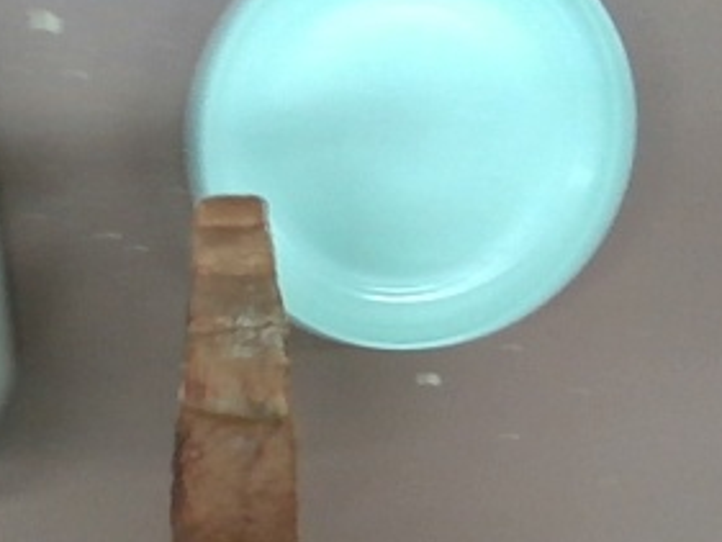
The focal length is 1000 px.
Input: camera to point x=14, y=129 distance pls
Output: Roughly 17.8 in from the viewpoint.
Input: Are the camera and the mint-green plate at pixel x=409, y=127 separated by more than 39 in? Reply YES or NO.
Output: NO
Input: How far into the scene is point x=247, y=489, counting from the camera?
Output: It's about 5.3 in away.
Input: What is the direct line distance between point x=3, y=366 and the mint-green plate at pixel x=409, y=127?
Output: Approximately 8.5 in.
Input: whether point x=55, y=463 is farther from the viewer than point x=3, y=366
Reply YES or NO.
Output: YES
